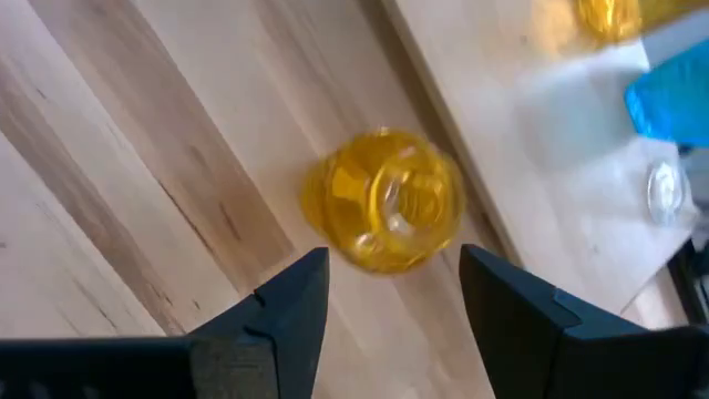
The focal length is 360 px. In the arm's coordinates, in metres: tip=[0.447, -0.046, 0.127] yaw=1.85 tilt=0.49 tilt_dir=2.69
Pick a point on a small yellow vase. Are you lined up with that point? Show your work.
Small yellow vase: at (386, 200)
Going straight down, the gripper lands at: (343, 242)
Gap right in the picture: about 0.014 m
Gap up in the picture: about 0.019 m
Picture right, in the arm's axes = (cos(yaw), sin(yaw)) = (cos(1.85), sin(1.85)) = (-0.276, 0.961)
Picture up, in the arm's axes = (-sin(yaw), cos(yaw)) = (-0.961, -0.276)
Move = gap right * picture right + gap up * picture up = 0.014 * (-0.276, 0.961) + 0.019 * (-0.961, -0.276) = (-0.022, 0.008) m
Target = tip + move = (0.447, -0.046) + (-0.022, 0.008) = (0.425, -0.038) m
Distance to move = sqrt((-0.022)^2 + 0.008^2) = 0.023 m
Lined up (within 0.02 m)? 0.023 >= 0.02, so no
